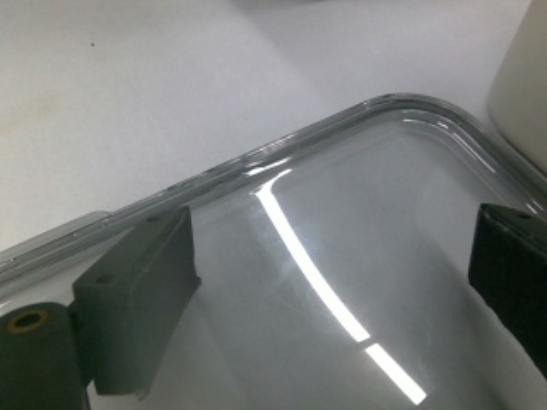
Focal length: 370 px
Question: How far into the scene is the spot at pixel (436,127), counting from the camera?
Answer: roughly 13.0 cm

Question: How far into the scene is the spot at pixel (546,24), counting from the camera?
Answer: roughly 9.5 cm

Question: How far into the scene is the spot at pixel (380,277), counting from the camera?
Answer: roughly 10.5 cm

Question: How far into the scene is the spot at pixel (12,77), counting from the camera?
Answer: roughly 16.0 cm

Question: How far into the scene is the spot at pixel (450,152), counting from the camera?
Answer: roughly 12.4 cm

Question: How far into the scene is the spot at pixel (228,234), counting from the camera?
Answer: roughly 11.5 cm

